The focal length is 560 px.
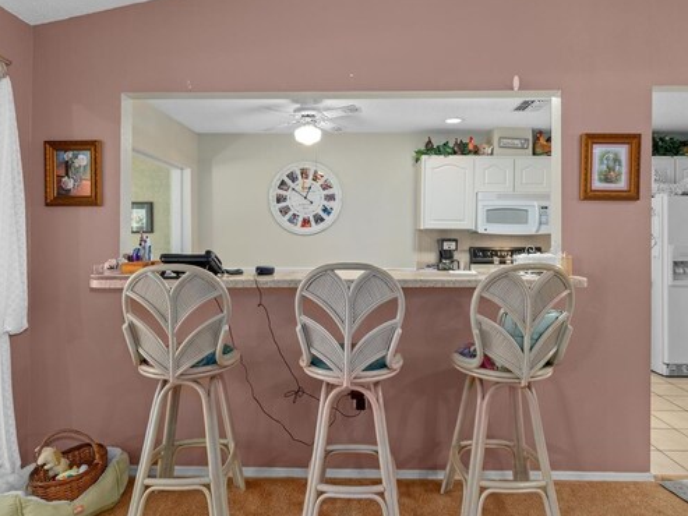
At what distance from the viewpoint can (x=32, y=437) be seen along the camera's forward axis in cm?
291

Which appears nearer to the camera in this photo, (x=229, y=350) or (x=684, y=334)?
(x=229, y=350)

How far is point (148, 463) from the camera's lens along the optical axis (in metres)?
2.22

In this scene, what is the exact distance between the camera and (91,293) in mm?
2875

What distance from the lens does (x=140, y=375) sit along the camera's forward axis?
2881mm

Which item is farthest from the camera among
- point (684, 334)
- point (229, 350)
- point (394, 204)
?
point (394, 204)

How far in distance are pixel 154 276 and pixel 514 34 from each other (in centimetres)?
207

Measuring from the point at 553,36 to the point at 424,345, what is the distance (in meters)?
1.67

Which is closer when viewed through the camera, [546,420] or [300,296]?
[300,296]

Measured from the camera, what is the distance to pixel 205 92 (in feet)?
9.31

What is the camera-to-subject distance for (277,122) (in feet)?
17.3

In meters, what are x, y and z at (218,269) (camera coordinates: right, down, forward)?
(-0.56, 0.05, 2.52)

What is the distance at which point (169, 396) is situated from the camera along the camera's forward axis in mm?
2437

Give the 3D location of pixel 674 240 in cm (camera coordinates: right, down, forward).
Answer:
(282, -15, 471)

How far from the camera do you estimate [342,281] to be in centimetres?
207

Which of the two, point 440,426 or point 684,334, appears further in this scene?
point 684,334

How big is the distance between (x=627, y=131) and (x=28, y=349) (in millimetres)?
3201

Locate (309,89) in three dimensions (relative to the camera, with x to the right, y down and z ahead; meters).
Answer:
(-0.18, -0.85, 2.83)

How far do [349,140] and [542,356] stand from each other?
4.00 meters

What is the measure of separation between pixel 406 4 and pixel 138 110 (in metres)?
2.48

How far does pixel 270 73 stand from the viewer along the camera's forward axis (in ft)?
9.26

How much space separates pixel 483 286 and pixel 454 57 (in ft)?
4.32

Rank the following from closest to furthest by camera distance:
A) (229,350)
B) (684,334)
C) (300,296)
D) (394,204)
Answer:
(300,296) → (229,350) → (684,334) → (394,204)
